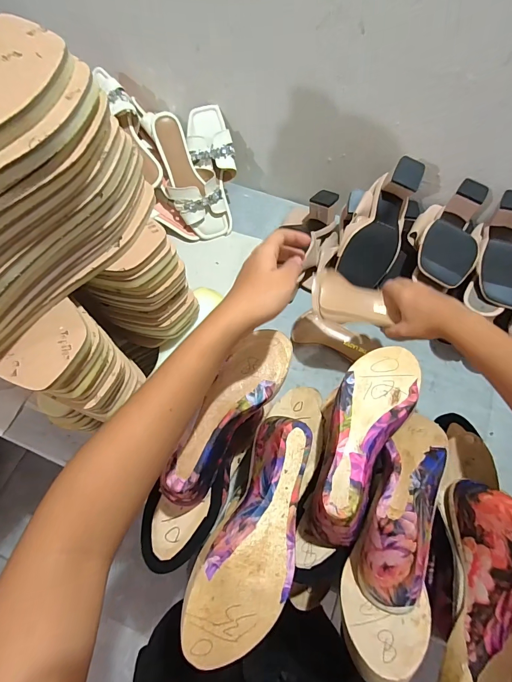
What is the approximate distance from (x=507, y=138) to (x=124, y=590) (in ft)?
4.938

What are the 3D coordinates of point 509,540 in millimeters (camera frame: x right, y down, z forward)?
(240, 189, 322)

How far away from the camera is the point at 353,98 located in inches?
22.76

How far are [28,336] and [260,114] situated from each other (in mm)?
620

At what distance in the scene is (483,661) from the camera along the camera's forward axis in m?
0.285

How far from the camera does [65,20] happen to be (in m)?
0.636

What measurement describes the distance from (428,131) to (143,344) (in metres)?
0.590

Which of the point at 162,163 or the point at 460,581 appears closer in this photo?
the point at 460,581

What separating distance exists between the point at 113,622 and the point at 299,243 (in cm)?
130.1

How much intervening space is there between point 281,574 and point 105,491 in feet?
0.591

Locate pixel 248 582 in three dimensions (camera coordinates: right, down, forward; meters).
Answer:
(-0.007, 0.213, 0.300)

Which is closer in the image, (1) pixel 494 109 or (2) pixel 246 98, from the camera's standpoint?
(1) pixel 494 109

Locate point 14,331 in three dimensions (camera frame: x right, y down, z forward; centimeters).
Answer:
(-18.9, -0.8, 26.5)

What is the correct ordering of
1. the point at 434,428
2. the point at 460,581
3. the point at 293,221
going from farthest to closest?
the point at 293,221, the point at 434,428, the point at 460,581

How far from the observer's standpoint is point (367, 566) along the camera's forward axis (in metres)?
0.325

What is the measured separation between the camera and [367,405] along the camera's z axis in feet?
1.212

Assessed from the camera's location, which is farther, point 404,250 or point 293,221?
point 293,221

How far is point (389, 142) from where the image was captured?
61.9 cm

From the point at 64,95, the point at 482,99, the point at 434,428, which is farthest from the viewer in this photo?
the point at 482,99

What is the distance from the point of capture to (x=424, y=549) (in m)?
0.333

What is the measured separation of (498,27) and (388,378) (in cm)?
48.3

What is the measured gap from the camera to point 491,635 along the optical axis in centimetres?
29.2

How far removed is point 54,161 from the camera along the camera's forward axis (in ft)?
0.693
